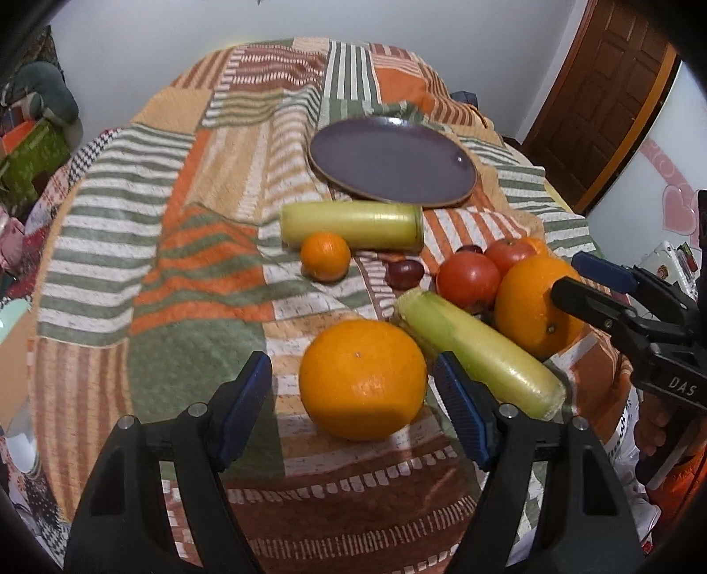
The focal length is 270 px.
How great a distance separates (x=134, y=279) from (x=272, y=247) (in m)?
0.129

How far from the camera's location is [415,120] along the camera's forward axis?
426mm

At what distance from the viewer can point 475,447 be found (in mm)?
63

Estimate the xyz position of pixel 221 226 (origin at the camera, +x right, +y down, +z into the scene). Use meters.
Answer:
(-0.103, -0.045, 0.189)

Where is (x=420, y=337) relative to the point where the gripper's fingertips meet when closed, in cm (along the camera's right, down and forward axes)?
(3.8, -0.5, 1.8)

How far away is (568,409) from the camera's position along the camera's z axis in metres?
0.128

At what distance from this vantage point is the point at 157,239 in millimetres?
201

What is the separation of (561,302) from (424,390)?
90 mm

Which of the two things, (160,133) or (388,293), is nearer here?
(388,293)

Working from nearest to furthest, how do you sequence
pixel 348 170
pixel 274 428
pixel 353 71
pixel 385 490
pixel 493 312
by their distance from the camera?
pixel 385 490
pixel 274 428
pixel 493 312
pixel 348 170
pixel 353 71

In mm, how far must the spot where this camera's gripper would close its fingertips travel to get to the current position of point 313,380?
25

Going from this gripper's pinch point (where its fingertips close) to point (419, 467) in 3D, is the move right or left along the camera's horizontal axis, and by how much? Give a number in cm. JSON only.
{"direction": "right", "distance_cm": 3.2}

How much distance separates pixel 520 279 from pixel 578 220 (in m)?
0.266

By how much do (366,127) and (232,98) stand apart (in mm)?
232

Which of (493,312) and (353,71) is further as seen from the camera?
(353,71)

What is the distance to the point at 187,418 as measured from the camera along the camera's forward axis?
6.2cm

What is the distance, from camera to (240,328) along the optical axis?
0.506 ft

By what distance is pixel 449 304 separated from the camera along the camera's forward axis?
154mm

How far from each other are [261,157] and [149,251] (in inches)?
6.47

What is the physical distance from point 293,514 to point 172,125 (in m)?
0.443

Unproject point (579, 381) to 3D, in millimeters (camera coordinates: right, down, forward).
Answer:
(160, 69, 134)

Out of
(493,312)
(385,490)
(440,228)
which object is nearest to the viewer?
(385,490)

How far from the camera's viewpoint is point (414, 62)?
1.691ft

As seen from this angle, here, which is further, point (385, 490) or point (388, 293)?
point (388, 293)

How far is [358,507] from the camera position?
9.5 cm

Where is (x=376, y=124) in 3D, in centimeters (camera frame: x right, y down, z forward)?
(3.0, -21.4, 31.7)

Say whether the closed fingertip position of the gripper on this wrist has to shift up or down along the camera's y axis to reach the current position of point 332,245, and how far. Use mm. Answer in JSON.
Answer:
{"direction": "up", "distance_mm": 61}
